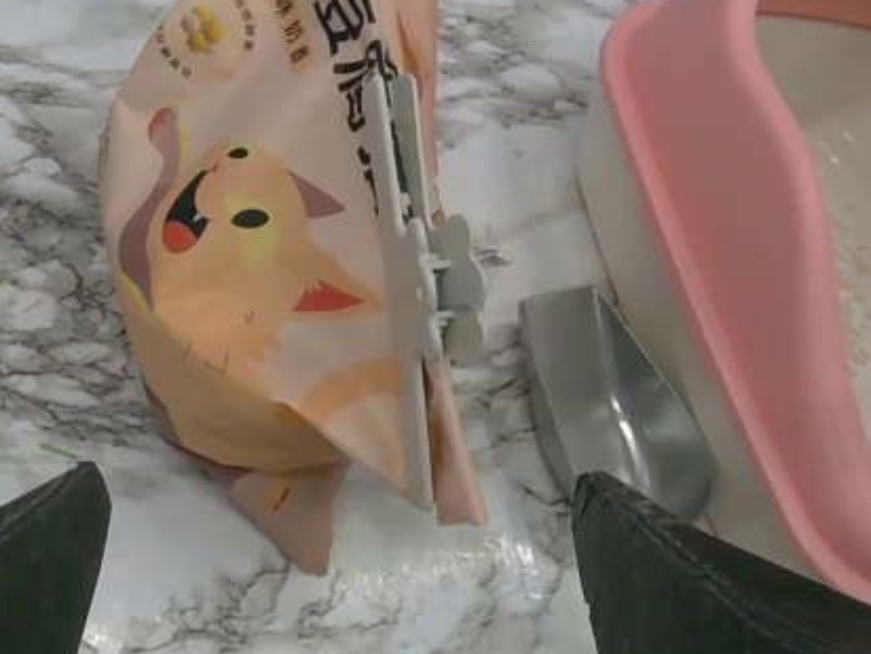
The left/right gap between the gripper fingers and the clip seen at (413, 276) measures 2.0 centimeters right.
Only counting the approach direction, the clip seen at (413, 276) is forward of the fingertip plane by 12.1 centimeters.
